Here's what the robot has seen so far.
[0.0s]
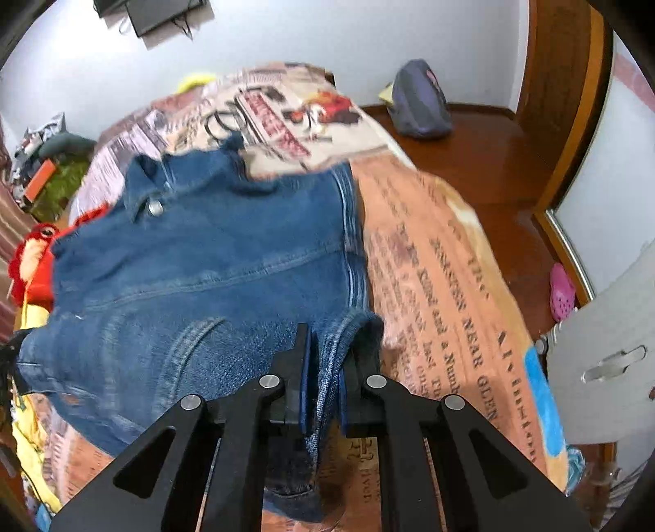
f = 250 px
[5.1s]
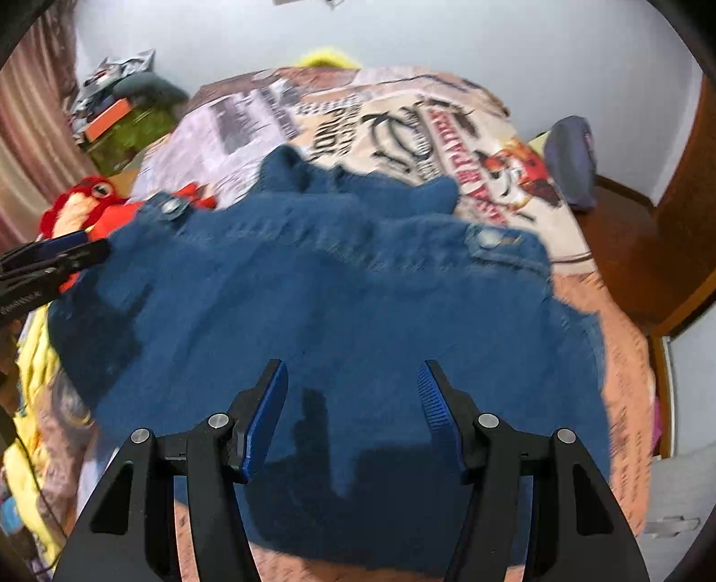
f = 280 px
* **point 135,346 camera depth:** 16.8 centimetres
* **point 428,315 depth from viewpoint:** 18.4 centimetres
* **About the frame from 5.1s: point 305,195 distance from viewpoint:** 21.7 centimetres
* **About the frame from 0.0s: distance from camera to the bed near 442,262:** 18.7 centimetres
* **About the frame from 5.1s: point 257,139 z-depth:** 43.4 centimetres
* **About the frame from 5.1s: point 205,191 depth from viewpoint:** 34.6 centimetres
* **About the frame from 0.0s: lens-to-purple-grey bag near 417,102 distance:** 102.9 centimetres
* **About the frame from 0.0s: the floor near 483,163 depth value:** 101.4 centimetres
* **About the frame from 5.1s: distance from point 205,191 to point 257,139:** 16.4 centimetres
